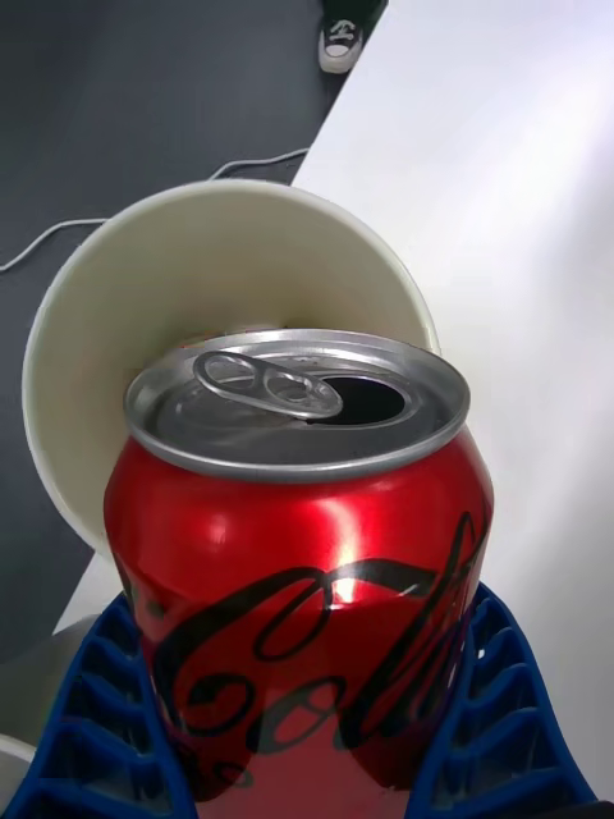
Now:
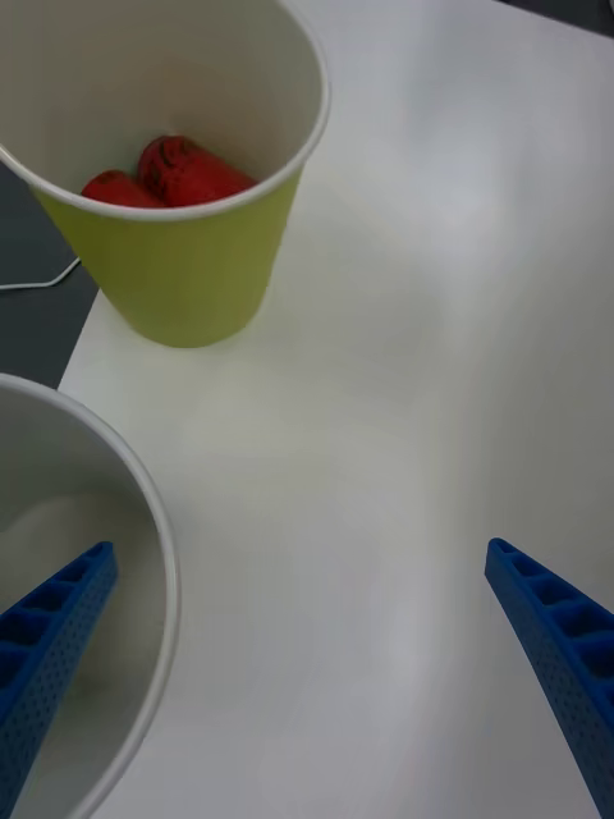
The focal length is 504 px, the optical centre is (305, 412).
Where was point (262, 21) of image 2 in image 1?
[369, 265]
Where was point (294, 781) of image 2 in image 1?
out of view
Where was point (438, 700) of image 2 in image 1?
out of view
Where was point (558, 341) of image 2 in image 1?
out of view
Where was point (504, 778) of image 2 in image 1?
out of view
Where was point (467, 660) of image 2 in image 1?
out of view
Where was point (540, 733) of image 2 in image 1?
out of view
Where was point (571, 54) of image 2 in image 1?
out of view
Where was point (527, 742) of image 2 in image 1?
out of view
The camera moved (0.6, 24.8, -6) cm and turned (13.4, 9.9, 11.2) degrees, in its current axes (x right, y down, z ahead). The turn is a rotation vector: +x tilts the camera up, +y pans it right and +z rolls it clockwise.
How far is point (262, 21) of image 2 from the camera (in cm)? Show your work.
Match in image 1: (369, 265)
Lens distortion: small
Corrected for the turn = (369, 265) rotated by (-13.4, -9.9, -11.2) degrees = (264, 386)
Disparity in y = 386 - 21 = 365 px
Pixels from centre = 386 - 412 = -26 px
Depth = (focal length * move down - pixels from centre * move ahead) / disparity = (504 * 24.8 - (-26) * (-6)) / 365 = (12499.2 - 156) / 365 = 12343.2 / 365 = 33.8 cm
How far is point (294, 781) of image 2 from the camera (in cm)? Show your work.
Match in image 1: out of view, so can't triangulate
Depth by eye: about 39.1 cm
